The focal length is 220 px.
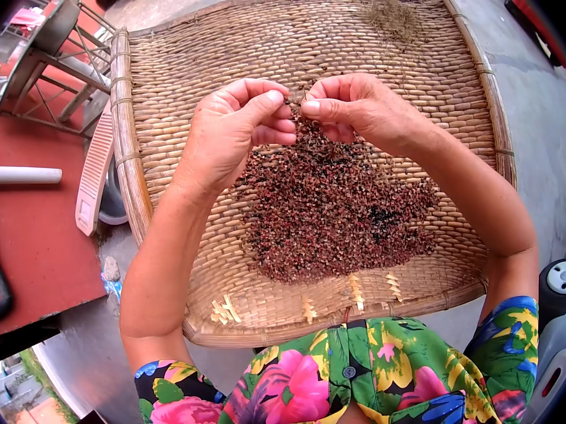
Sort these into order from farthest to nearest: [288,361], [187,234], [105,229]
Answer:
[105,229], [288,361], [187,234]

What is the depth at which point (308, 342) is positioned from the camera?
248mm

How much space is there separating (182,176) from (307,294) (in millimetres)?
276

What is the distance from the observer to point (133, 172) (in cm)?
22.9

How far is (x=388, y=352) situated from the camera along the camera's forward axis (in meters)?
0.188

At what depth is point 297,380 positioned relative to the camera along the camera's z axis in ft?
0.578

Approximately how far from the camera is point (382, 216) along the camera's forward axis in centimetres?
33.0

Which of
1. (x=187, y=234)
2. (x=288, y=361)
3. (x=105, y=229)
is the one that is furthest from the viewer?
(x=105, y=229)

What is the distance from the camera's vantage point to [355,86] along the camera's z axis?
15.6 centimetres

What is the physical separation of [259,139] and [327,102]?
0.243ft

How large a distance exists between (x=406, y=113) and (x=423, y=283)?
29.5cm

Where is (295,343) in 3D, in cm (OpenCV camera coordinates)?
(1.9, 17.5, 25.4)

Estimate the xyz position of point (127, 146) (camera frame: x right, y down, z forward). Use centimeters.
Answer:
(-20.3, -8.9, 22.4)

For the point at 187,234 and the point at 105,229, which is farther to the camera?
the point at 105,229

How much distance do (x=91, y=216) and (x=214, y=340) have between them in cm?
87.8

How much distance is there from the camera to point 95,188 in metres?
0.673

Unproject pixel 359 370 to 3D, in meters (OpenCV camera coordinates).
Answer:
(0.089, 0.178, 0.187)

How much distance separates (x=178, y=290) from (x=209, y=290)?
129 mm

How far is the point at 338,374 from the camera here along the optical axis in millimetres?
190

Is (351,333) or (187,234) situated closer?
(187,234)

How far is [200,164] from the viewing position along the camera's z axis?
15.2 centimetres

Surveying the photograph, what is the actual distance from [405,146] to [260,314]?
0.325m
